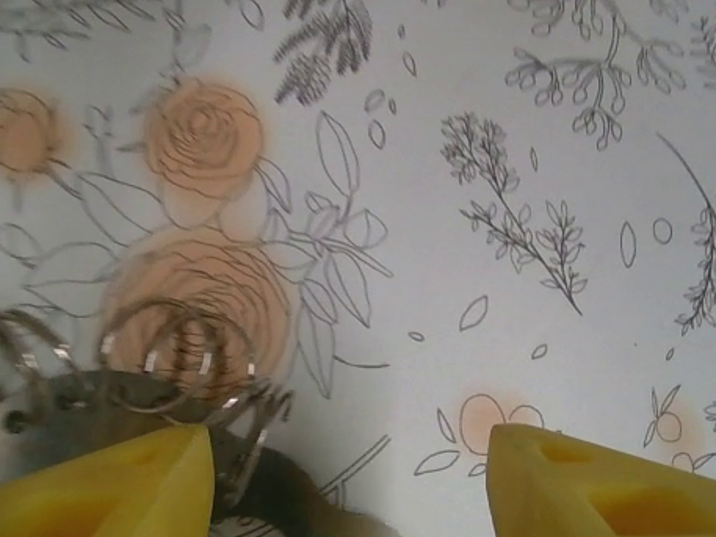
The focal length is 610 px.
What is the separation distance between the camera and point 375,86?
0.479ft

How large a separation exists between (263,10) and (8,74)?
0.195 feet

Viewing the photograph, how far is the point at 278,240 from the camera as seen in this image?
0.440 ft

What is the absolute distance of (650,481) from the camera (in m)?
0.074

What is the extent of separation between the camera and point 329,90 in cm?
14.3

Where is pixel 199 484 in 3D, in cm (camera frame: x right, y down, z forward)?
(-2.3, 3.1, 8.9)

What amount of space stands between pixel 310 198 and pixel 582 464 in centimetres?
8.2

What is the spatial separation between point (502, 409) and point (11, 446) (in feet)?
0.328

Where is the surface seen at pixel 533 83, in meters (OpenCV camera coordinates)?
(0.045, -0.048, 0.156)

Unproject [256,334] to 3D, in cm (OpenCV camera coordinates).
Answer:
(-2.2, 1.4, 12.9)

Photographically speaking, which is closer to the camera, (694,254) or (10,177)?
(10,177)

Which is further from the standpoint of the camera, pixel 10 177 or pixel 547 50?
pixel 547 50

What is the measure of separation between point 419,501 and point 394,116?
0.087 meters

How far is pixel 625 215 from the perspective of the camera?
15.4 cm

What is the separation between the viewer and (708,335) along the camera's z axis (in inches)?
6.03

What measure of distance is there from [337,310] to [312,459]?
31mm

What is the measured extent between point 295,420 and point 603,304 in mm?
78

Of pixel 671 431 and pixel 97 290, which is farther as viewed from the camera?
pixel 671 431

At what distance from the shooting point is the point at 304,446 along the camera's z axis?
0.418ft

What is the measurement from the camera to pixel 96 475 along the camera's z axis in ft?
0.246

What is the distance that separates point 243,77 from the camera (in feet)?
0.457
